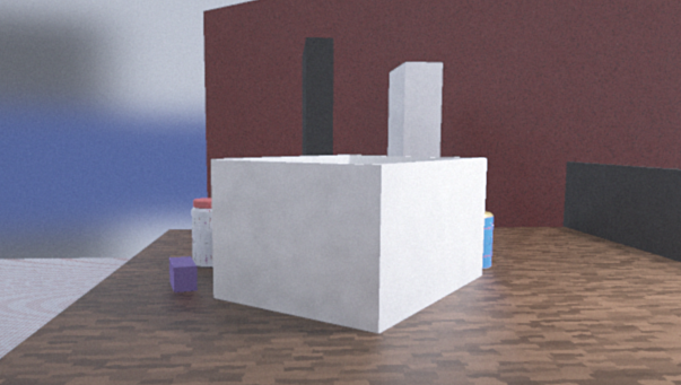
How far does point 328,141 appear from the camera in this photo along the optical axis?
267.9 cm

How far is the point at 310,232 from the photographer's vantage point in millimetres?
790

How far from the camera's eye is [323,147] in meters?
2.68

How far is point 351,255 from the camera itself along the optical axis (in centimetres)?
75.5

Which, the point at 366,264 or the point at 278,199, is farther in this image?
the point at 278,199

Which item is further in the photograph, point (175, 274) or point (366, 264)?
point (175, 274)

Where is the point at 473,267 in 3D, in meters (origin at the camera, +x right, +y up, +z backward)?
(0.242, -0.136, -1.036)

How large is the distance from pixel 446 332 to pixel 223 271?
1.174 feet

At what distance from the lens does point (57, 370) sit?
0.61m

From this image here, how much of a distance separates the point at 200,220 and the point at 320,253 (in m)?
0.40

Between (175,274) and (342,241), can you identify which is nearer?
(342,241)

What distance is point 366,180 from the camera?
2.411 ft

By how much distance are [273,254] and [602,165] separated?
1.06 m

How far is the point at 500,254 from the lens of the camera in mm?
1278

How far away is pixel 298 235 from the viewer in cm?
80.1

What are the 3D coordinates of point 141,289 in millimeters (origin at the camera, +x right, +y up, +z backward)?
(-333, -163, -949)

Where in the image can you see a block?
(183,274)

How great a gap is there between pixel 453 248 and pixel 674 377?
393 millimetres
